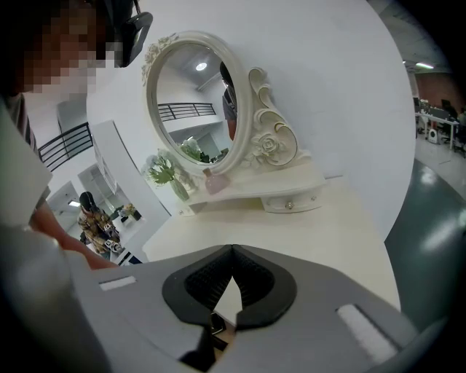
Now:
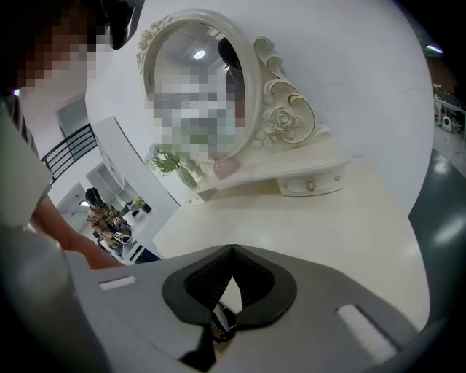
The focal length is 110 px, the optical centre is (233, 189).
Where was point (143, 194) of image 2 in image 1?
[135, 202]
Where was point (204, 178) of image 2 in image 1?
[196, 191]
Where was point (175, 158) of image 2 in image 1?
[170, 171]
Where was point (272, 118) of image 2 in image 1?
[259, 143]
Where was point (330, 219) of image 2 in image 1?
[305, 234]
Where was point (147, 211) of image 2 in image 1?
[137, 218]
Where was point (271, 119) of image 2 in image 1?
[258, 144]
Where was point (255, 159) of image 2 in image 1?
[244, 178]
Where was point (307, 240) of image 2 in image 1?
[284, 252]
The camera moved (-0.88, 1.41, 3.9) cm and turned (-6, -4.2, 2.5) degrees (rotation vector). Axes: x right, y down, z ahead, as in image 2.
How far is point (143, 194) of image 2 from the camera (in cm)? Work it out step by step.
Match in image 1: (135, 202)
Lens distortion: too large to triangulate
Depth ≈ 93.3 cm
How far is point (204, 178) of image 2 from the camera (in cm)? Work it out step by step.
Match in image 1: (196, 191)
Lens distortion: small
Without the rotation = (196, 191) rotated by (6, 4.2, -2.5) degrees = (205, 181)
Shift in y = 181 - 178 = 3 px, too small to triangulate
Depth ≈ 58.2 cm
